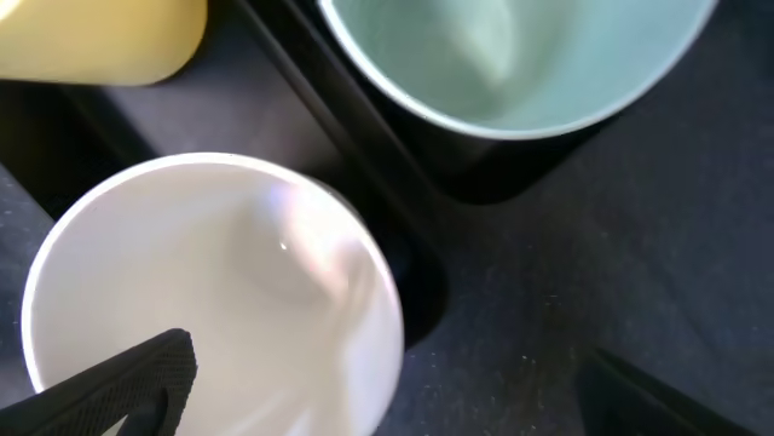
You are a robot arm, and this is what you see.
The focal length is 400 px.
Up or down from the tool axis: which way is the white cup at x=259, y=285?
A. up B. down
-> B
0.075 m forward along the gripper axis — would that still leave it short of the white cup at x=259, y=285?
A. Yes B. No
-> B
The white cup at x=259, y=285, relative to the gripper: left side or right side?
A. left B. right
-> A
